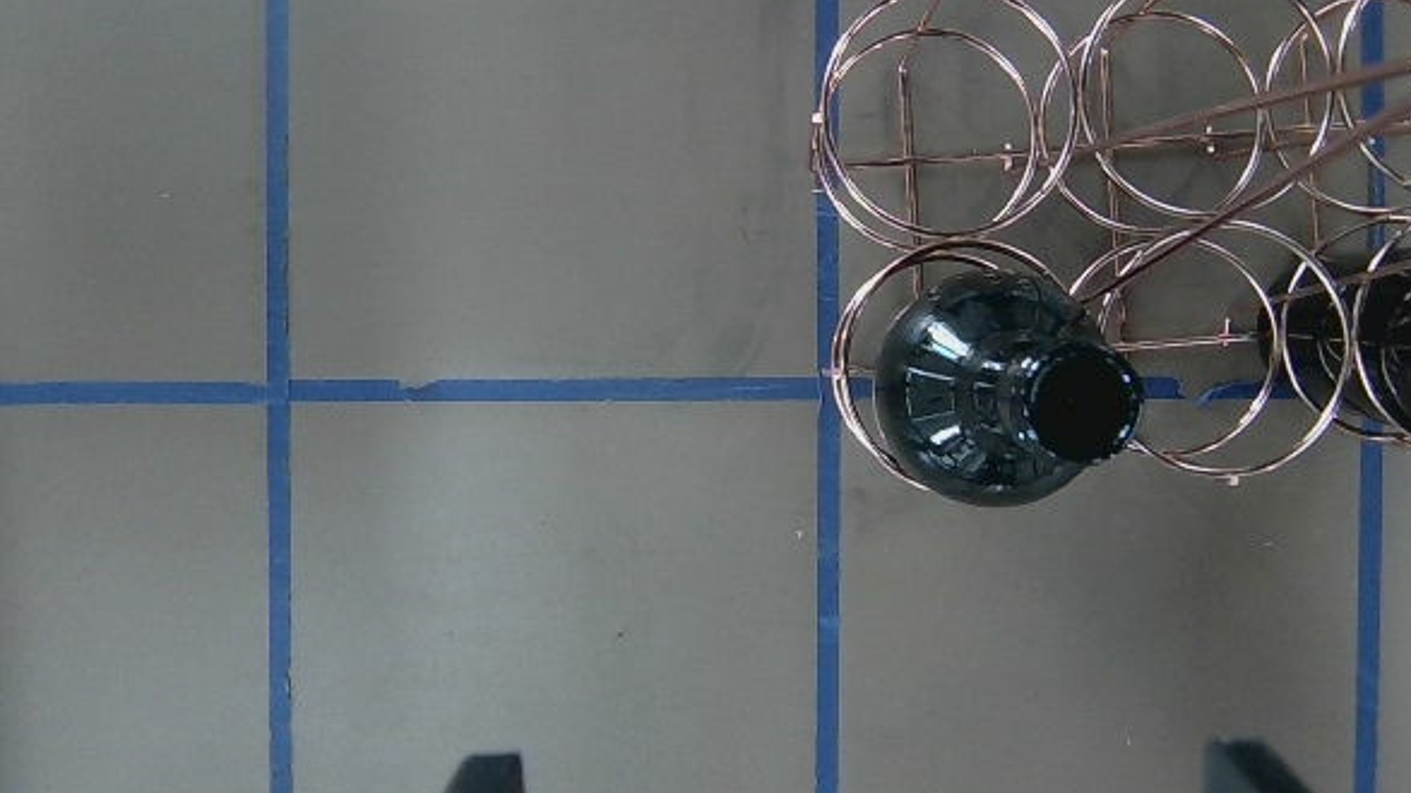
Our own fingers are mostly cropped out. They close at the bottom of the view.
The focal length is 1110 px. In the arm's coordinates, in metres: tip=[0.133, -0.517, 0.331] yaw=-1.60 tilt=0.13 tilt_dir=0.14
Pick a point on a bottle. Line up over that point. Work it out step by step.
Bottle: at (1005, 395)
Spot straight below the gripper: (821, 515)
Offset right in the image: about 0.039 m
Offset up in the image: about 0.053 m
Image right, in the arm's axes = (cos(yaw), sin(yaw)) = (cos(-1.60), sin(-1.60)) = (-0.029, -1.000)
Image up, in the arm's axes = (-sin(yaw), cos(yaw)) = (1.000, -0.029)
Move = offset right * image right + offset up * image up = 0.039 * (-0.029, -1.000) + 0.053 * (1.000, -0.029) = (0.052, -0.041) m
New position = tip + move = (0.133, -0.517) + (0.052, -0.041) = (0.185, -0.558) m
Distance to move = sqrt(0.052^2 + (-0.041)^2) = 0.066 m
Lined up to begin with (within 0.02 m)? 0.066 >= 0.02, so no
